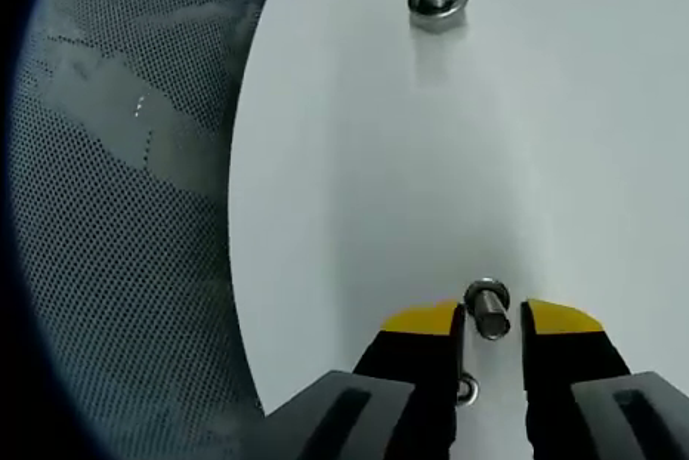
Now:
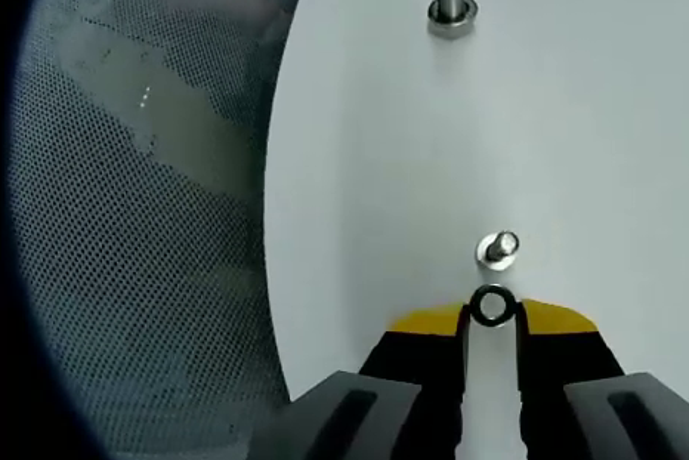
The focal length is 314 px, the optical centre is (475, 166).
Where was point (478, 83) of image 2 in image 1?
[467, 82]
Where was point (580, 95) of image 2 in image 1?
[588, 95]
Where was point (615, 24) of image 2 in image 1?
[626, 12]
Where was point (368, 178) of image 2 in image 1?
[340, 197]
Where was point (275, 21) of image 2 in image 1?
[245, 16]
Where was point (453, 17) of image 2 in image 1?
[438, 5]
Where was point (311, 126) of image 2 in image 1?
[278, 136]
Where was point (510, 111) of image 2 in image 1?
[506, 116]
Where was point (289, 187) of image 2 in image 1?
[256, 206]
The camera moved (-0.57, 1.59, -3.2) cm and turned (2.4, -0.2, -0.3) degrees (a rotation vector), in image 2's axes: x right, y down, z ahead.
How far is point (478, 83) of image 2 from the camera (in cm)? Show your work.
Same point in image 1: (467, 82)
Lens distortion: small
Corrected for the turn = (467, 82) rotated by (-2.4, 0.2, 0.3) degrees = (469, 96)
Disparity in y = 96 - 83 = 13 px
Pixels from centre = 96 - 166 = -70 px
Depth = (focal length * move down - pixels from centre * move ahead) / disparity = (314 * 1.59 - (-70) * (-3.2)) / 13 = (499.26 - 224) / 13 = 275.26 / 13 = 21.2 cm
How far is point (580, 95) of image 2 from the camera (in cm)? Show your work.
Same point in image 1: (588, 95)
Lens distortion: too large to triangulate
Depth ~ 21.5 cm
